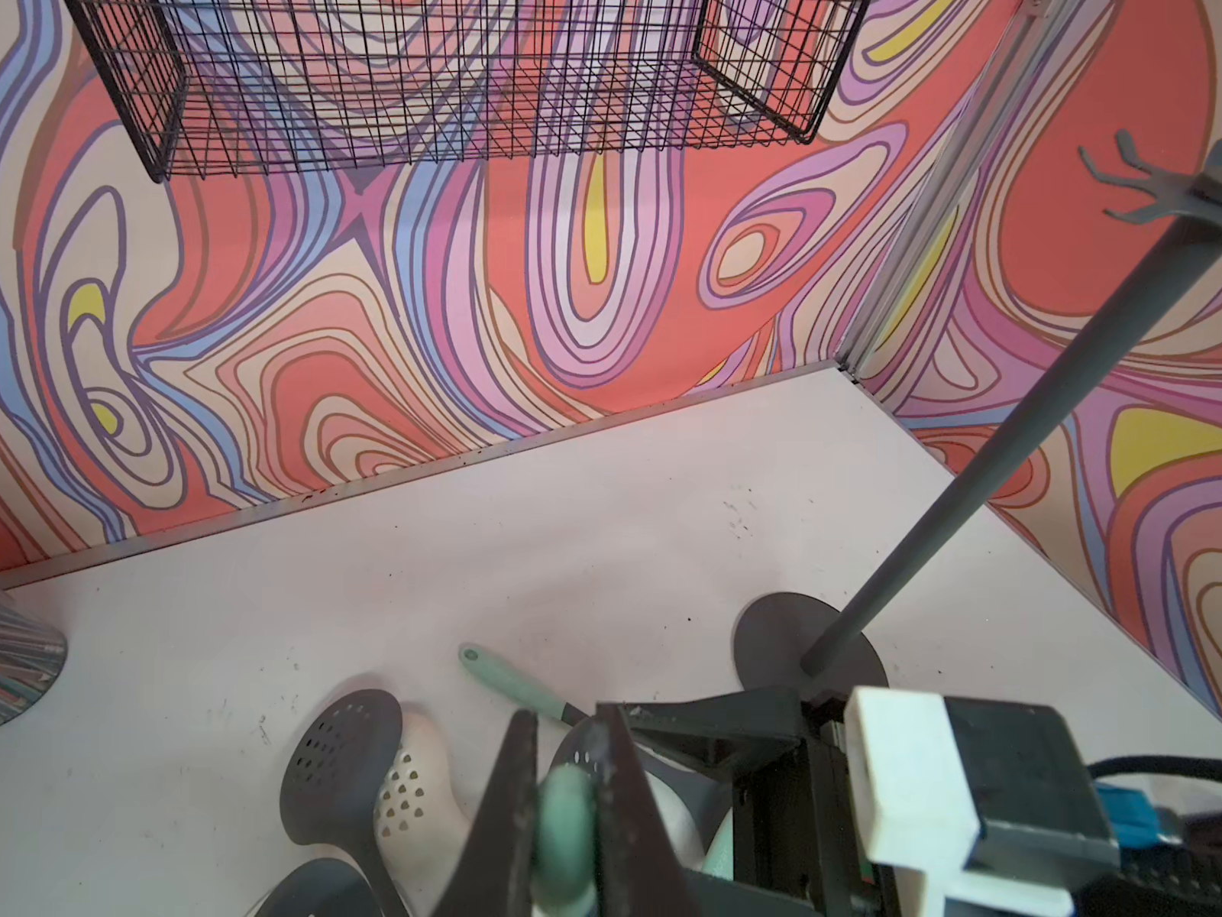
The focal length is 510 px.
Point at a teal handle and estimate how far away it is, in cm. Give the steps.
Position in the image: (486, 666)
Endpoints: (458, 649), (562, 715)
Apparent size = sqrt((562 - 458)^2 + (715 - 649)^2) = 123 px
Real size ≈ 10.7 cm
Depth = focal length * real size / apparent size = 510 * 10.7 / 123 = 44.4 cm
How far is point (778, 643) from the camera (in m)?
0.491
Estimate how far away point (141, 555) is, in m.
0.530
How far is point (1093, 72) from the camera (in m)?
0.508
